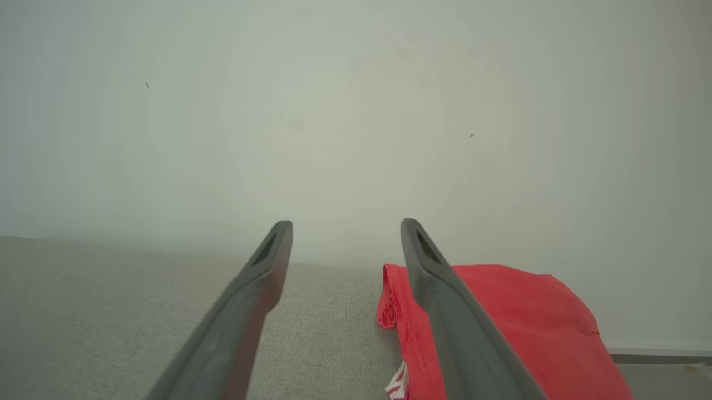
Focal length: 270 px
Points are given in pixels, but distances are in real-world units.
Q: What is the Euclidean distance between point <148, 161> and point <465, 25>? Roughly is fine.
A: 24in.
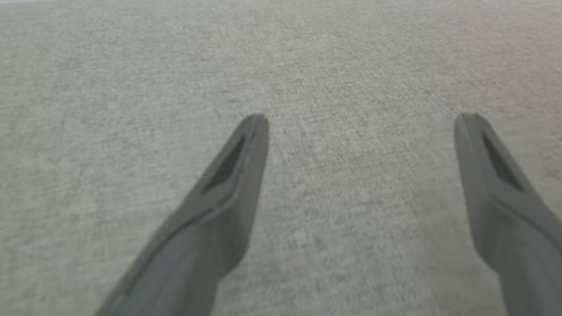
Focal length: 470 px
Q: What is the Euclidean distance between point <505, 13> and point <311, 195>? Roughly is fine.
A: 6in.
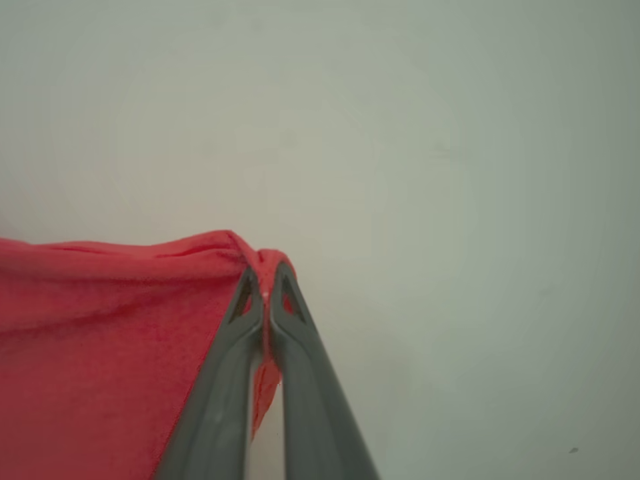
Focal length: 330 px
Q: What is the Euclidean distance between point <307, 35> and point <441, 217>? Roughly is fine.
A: 8in.
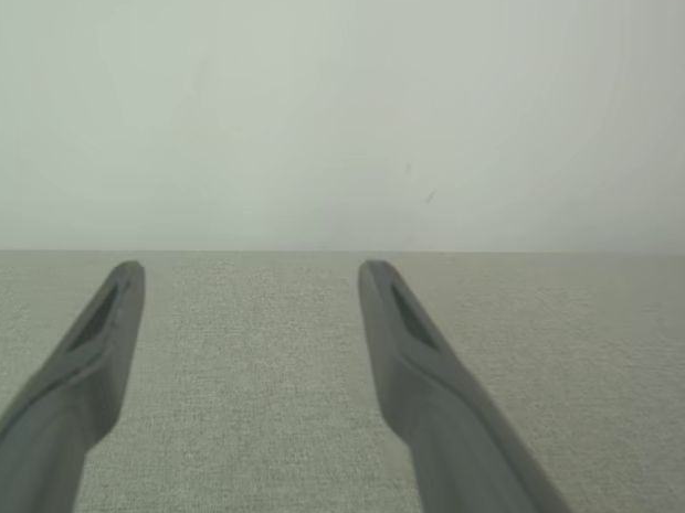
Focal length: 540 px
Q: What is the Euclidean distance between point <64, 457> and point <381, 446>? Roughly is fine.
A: 9in.
